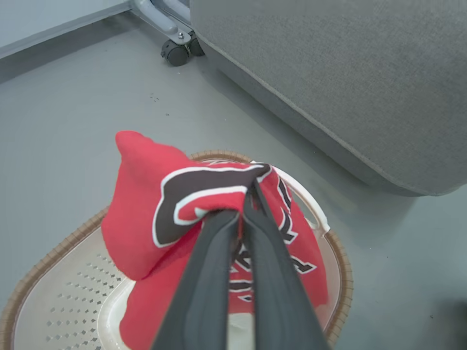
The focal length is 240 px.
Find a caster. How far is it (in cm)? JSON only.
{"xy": [175, 55], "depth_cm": 56.4}
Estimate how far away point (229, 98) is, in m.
0.550
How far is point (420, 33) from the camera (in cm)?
23.0
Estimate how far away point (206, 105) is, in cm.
53.1
